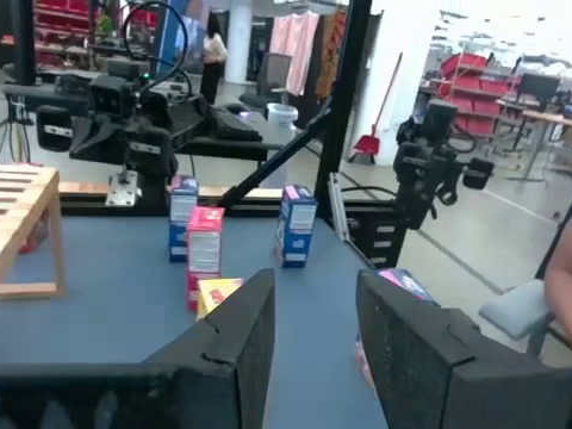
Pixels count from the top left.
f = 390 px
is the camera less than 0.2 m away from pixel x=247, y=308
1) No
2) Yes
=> 2
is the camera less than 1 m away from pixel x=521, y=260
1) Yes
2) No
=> 2
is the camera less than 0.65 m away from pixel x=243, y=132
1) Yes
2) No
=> 2
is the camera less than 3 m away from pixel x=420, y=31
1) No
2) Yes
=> 1
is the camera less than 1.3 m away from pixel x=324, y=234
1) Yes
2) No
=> 1
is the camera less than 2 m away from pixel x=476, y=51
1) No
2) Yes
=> 1
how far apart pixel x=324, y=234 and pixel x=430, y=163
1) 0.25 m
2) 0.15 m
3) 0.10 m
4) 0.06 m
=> 1
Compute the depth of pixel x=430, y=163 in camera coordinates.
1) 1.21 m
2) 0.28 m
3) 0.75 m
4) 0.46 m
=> 3
